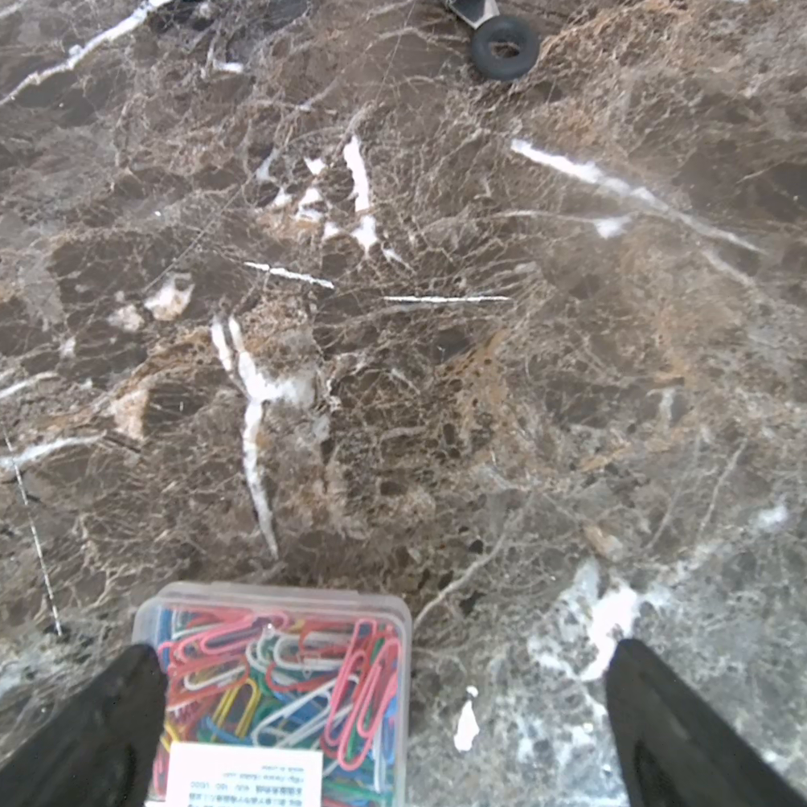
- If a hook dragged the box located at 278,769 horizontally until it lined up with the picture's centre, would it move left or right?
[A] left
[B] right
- B
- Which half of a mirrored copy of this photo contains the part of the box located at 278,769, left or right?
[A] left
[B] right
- B
